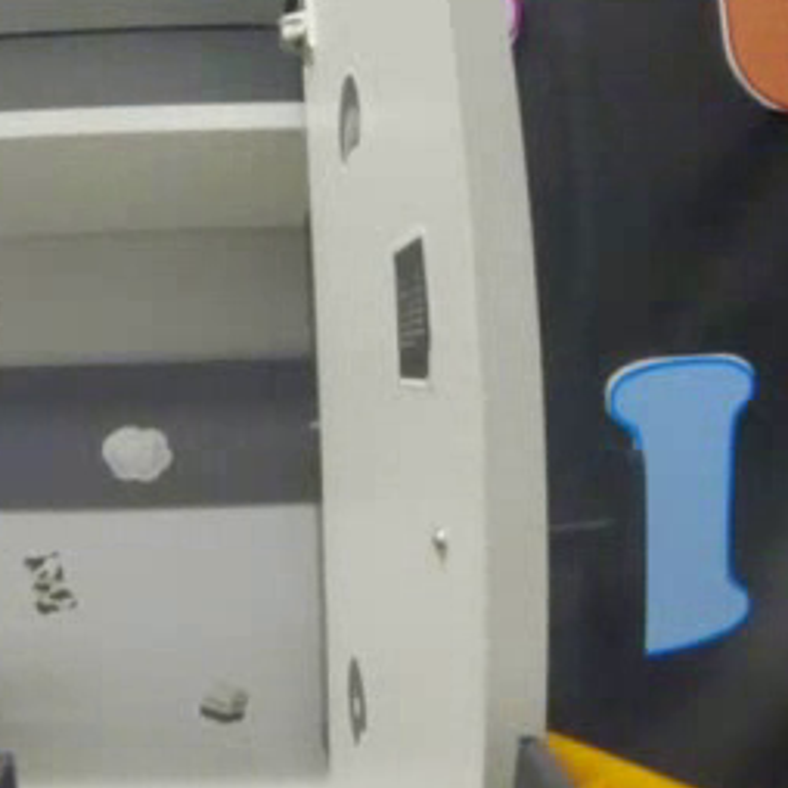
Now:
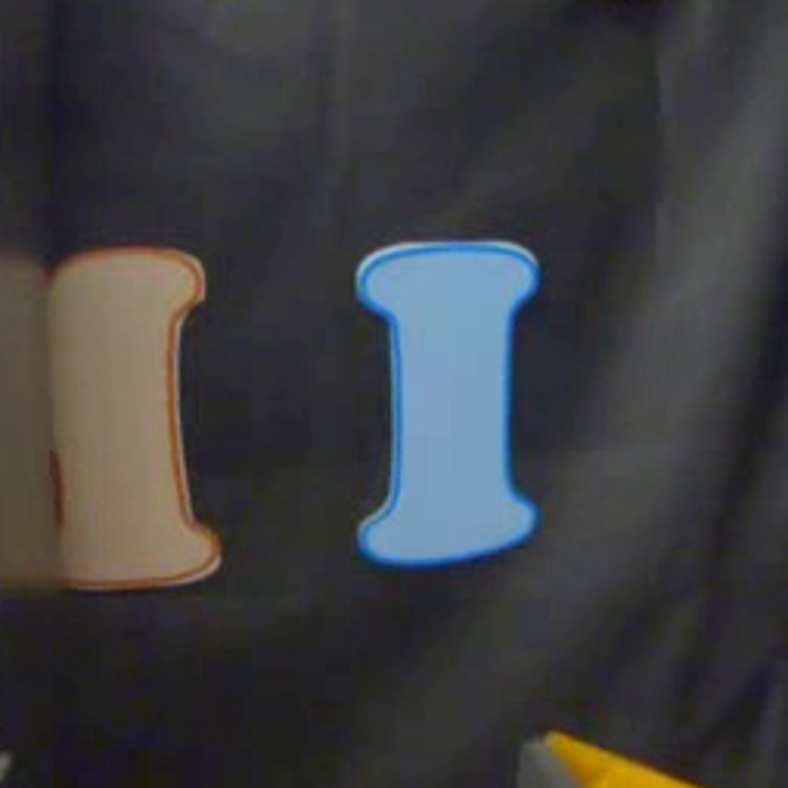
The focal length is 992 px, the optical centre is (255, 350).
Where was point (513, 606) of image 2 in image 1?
[730, 684]
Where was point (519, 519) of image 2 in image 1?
[737, 606]
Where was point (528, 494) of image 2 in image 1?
[745, 583]
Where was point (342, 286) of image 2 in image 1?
[594, 401]
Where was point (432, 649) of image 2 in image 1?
[661, 728]
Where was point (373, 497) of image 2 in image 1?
[623, 595]
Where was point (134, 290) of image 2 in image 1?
hidden
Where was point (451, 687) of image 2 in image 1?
[677, 763]
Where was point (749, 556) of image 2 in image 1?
out of view
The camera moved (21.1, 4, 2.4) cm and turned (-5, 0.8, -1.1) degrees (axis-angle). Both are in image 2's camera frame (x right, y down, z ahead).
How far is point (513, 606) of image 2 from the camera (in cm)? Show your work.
Same point in image 1: (730, 684)
Lens distortion: too large to triangulate
Estimated depth: about 84.1 cm
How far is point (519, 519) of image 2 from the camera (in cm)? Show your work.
Same point in image 1: (737, 606)
Lens distortion: too large to triangulate
Estimated depth: about 83.7 cm
